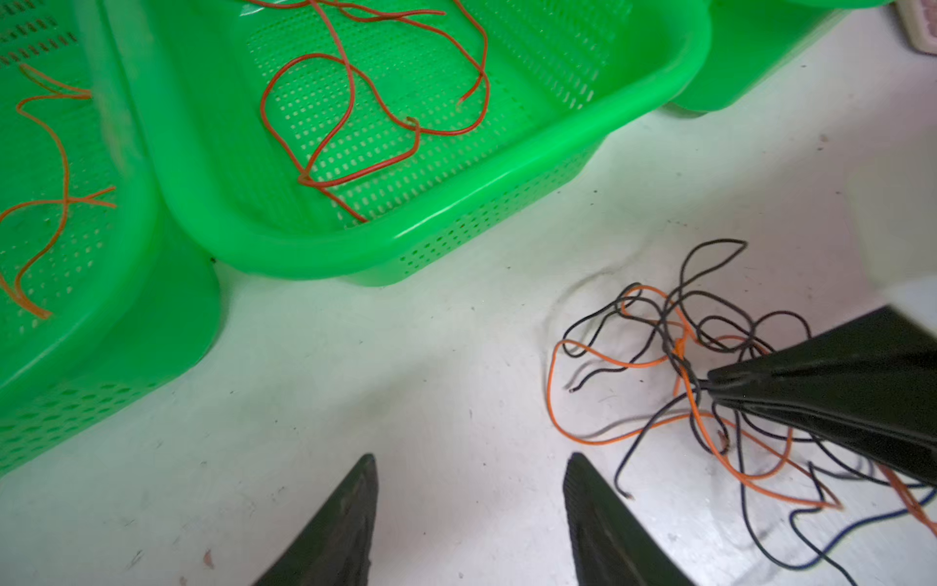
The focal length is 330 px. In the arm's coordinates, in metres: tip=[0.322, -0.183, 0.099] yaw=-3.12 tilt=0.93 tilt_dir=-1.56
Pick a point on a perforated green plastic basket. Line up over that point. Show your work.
Perforated green plastic basket: pixel (590, 62)
Going straight down, the gripper lands at: (466, 471)
Error right in the picture ≈ 0.085 m
Error up in the picture ≈ 0.229 m
Picture right, in the arm's axes = (cos(yaw), sin(yaw)) = (cos(-3.12), sin(-3.12)) = (-1.000, -0.022)
Picture up, in the arm's axes = (-sin(yaw), cos(yaw)) = (0.022, -1.000)
Move = error right × picture right + error up × picture up = 0.085 × (-1.000, -0.022) + 0.229 × (0.022, -1.000) = (-0.080, -0.231) m
New position = tip + move = (0.322, -0.183) + (-0.080, -0.231) = (0.242, -0.414) m
Length of the move = √((-0.080)² + (-0.231)²) = 0.244 m
Lined up already (within 0.02 m)? 0.244 ≥ 0.02, so no
